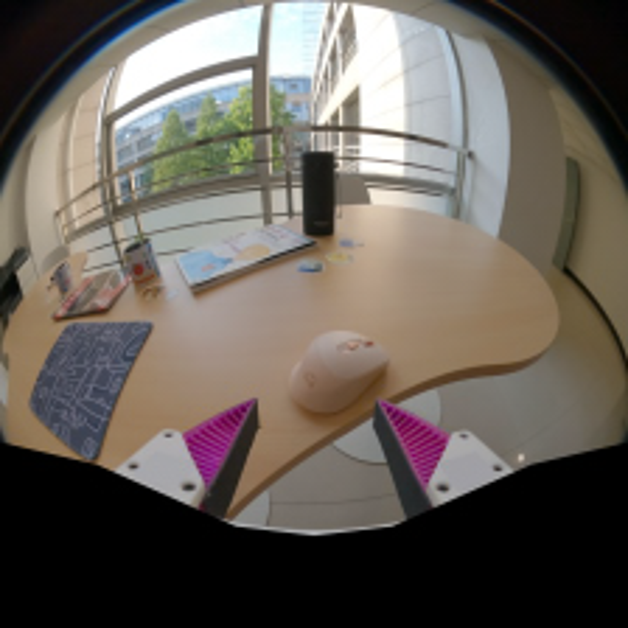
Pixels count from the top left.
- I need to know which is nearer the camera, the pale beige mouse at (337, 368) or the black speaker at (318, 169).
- The pale beige mouse.
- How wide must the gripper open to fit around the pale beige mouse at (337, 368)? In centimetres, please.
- Around 9.5 centimetres.
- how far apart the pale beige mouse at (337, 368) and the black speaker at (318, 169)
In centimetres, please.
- Around 47.1 centimetres.
